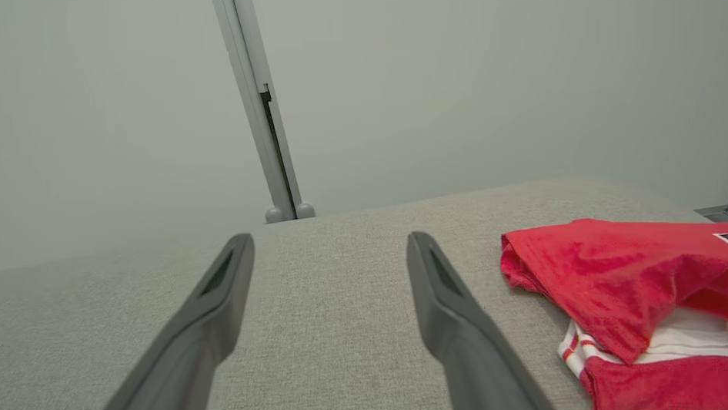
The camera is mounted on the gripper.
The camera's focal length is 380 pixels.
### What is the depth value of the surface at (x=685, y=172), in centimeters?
85.2 cm

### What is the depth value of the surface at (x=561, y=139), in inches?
31.6 in

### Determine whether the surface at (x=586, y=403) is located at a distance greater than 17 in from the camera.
no

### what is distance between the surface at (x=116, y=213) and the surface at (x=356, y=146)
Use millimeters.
570 mm

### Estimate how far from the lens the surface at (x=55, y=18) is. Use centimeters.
63.4 cm

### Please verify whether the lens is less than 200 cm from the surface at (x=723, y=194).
yes

